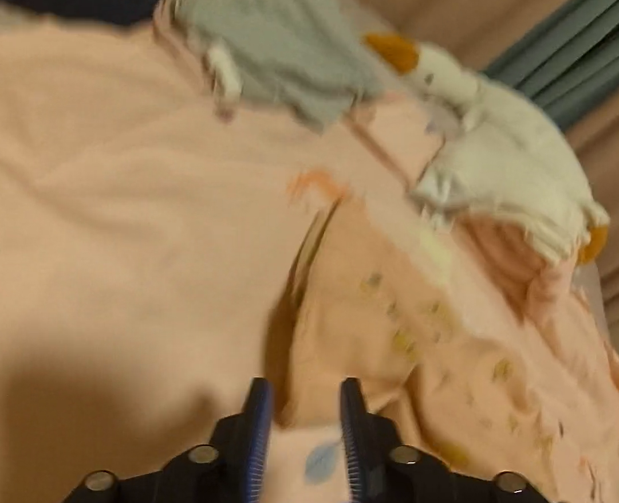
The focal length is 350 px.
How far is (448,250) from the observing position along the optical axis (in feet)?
1.302

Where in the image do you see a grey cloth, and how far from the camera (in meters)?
[280, 43], 0.368 meters

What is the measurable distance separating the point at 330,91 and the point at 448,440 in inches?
15.15

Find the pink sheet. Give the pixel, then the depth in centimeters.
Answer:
(85, 227), 16.6 centimeters

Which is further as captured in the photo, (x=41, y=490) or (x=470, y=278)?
(x=470, y=278)

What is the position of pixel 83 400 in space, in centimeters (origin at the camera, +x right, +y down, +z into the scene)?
(-9.9, 6.1, 12.0)

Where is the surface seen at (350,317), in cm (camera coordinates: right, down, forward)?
(2.7, 4.3, 22.9)

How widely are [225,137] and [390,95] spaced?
29.7cm

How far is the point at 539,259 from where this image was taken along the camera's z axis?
1.343 ft

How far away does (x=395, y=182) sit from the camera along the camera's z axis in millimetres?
452

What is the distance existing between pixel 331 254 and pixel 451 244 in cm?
24.6

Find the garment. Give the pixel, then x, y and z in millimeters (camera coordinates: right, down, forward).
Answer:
(371, 330), at (42, 53, 232)

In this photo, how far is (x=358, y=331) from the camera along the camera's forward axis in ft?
0.739

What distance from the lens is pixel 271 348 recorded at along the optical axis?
0.649 ft

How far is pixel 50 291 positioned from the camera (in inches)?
5.36

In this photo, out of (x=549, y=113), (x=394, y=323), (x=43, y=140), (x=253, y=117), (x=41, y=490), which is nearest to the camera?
(x=41, y=490)

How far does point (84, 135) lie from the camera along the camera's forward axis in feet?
0.652

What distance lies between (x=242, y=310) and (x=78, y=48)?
291 millimetres

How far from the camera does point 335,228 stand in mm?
281

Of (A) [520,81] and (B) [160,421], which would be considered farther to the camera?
(A) [520,81]
